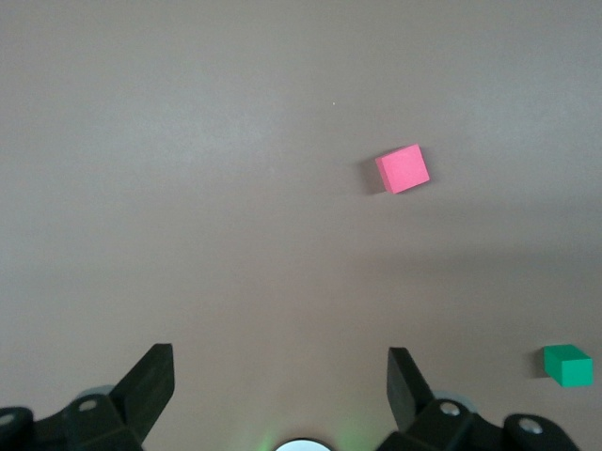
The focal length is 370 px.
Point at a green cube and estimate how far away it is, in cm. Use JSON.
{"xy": [567, 364], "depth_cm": 61.2}
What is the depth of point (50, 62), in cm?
61.1
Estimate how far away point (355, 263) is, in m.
0.65
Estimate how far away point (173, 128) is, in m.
0.62
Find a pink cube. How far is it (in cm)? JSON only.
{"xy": [402, 168], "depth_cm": 55.6}
